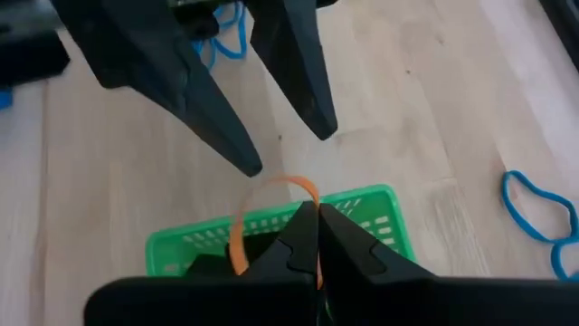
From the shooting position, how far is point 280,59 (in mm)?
131

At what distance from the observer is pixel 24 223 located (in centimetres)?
21.8

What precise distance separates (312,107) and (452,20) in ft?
0.87

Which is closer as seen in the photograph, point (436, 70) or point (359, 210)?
point (359, 210)

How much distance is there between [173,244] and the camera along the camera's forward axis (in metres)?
0.18

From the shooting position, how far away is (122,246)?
21.7 centimetres

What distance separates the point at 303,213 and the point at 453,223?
19.2 cm

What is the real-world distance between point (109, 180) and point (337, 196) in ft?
0.59

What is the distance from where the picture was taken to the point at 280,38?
125 millimetres

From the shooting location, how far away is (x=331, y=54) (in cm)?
27.6

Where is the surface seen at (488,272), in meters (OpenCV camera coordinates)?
(0.153, 0.083, 0.225)

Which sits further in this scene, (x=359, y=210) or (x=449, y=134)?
(x=449, y=134)

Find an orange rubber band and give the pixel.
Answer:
(272, 213)

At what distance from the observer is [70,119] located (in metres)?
0.24

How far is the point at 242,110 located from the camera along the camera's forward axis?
25.5cm

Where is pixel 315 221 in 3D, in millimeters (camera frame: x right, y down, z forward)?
(7, 17, 88)

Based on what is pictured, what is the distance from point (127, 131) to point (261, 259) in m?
0.23

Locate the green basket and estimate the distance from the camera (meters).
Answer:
(380, 204), 0.187 meters

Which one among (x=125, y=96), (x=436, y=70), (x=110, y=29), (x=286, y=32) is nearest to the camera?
(x=110, y=29)
